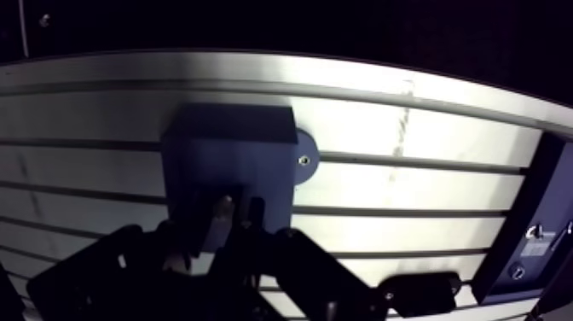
Operator: Let me check the distance from the surface at (101, 139) to the surface at (320, 166). A rough figure will do.
Robot: 18 cm
Operator: What's the length of the vector from the surface at (95, 137) to the surface at (284, 184)? A rough figure will do.
Robot: 17 cm
Operator: Assess if the surface at (320, 166) is at a larger distance from the camera than the surface at (250, 275). Return a boolean.
Robot: True
Operator: Camera distance of the surface at (166, 68)? A rough figure will do.
Robot: 22 cm
Operator: Range to the surface at (101, 139)? A rough figure will do.
Robot: 24 cm
Operator: Which is the far one, the surface at (284, 184) or the surface at (95, 137)?
Robot: The surface at (95, 137)
Operator: How far away from the viewer does the surface at (505, 22) sit? A rough figure will do.
Robot: 101 cm
